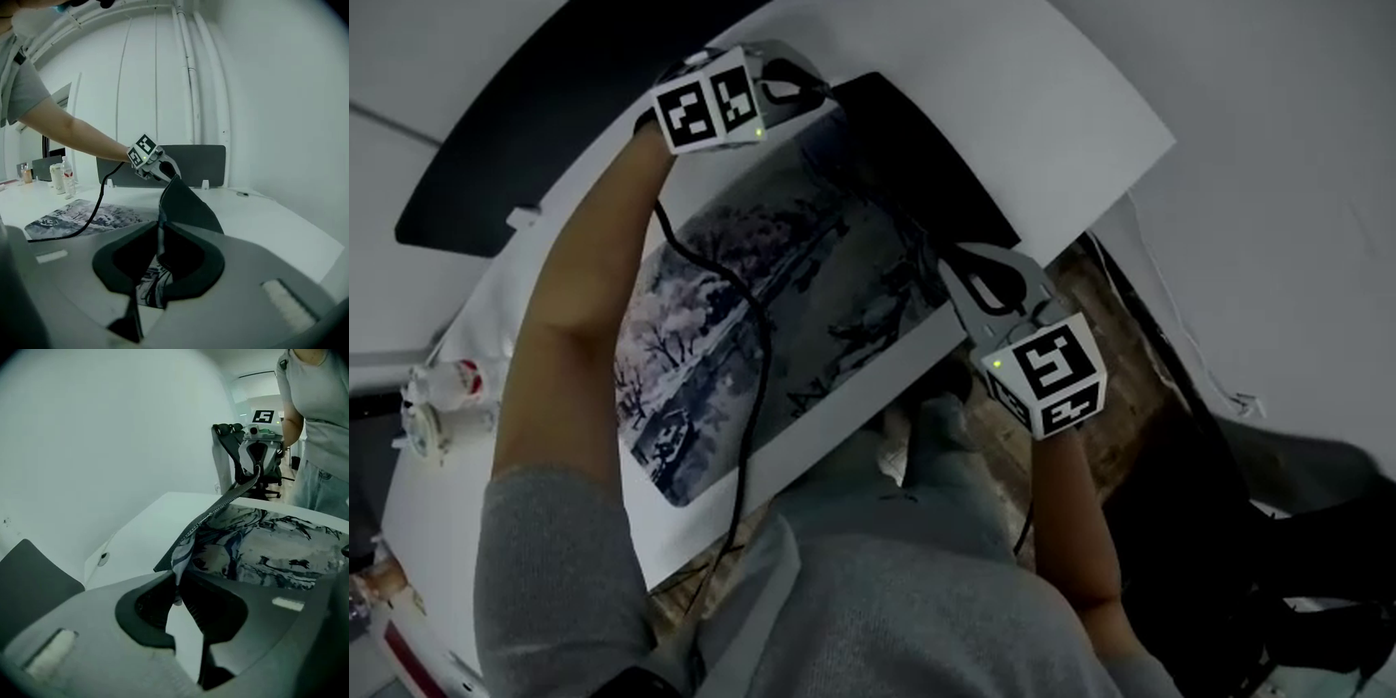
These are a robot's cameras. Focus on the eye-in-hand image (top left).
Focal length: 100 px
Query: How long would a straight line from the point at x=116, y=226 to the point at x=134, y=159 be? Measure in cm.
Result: Roughly 21.2 centimetres in a straight line.
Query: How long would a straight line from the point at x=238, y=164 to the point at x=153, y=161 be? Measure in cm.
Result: Roughly 63.0 centimetres in a straight line.
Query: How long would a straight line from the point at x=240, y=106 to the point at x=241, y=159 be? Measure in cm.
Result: Roughly 38.5 centimetres in a straight line.
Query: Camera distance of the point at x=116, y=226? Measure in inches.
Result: 10.1 inches or so.
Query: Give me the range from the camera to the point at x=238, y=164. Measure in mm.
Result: 679 millimetres.
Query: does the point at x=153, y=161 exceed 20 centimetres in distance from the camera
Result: yes
